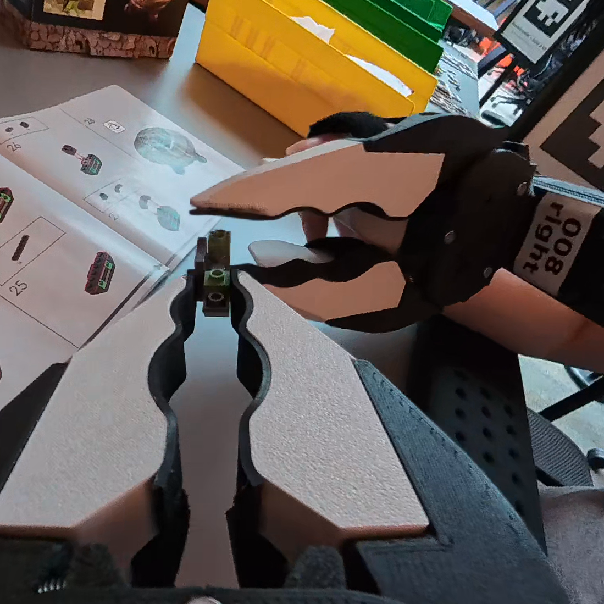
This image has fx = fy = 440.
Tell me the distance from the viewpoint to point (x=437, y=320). 16.2 inches
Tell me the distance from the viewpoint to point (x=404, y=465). 3.0 inches
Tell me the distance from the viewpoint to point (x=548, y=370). 85.6 inches
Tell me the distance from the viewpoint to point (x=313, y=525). 2.6 inches
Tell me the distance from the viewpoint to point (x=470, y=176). 7.9 inches
